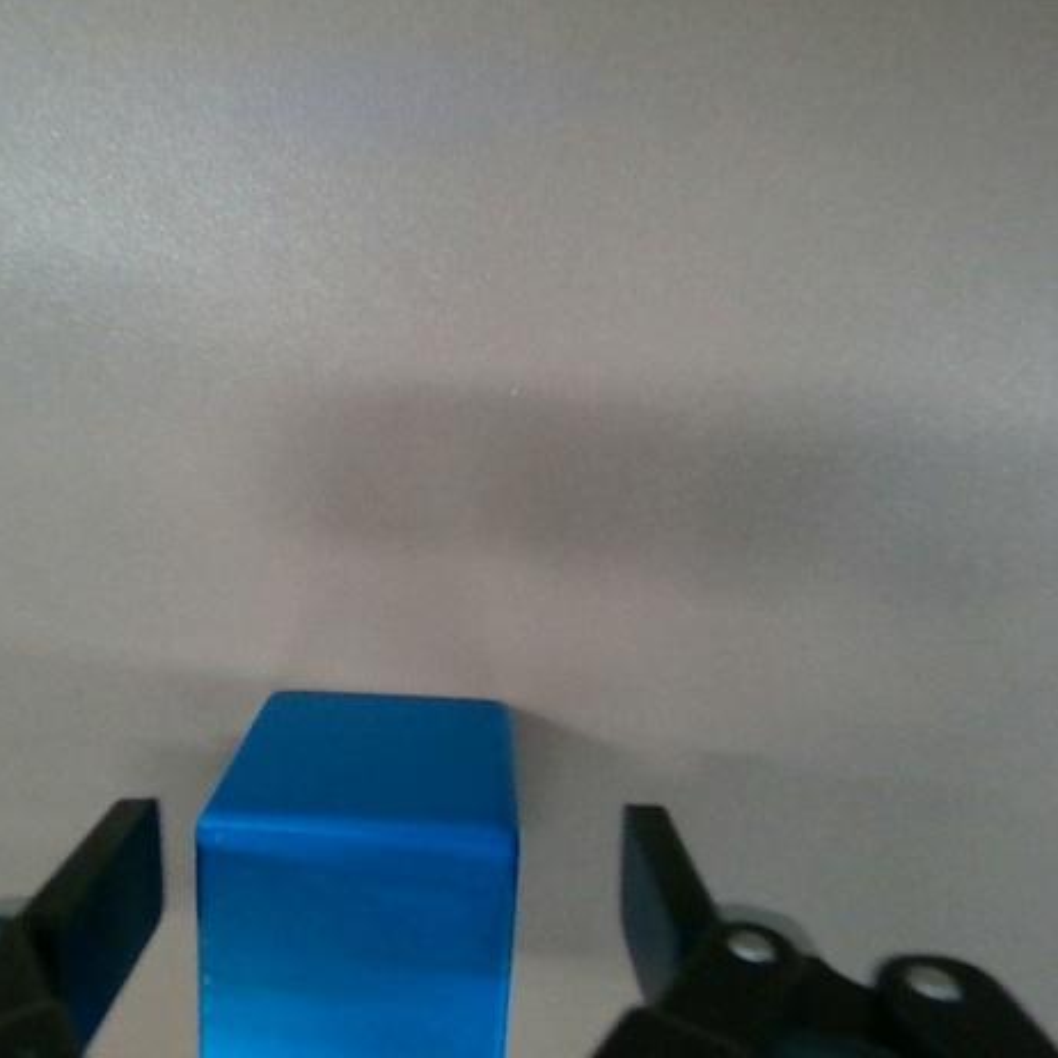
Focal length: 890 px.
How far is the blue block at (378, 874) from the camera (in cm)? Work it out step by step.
Actual size ≈ 4.8 cm
Edge pixels: (198, 874), (516, 874)
Size in the image = 516 - 198 = 318 px
Depth = focal length × actual size / size in the image = 890 × 4.8 / 318 = 13.4 cm
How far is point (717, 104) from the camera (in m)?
0.155
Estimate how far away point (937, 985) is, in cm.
9.7
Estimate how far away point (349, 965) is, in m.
0.134
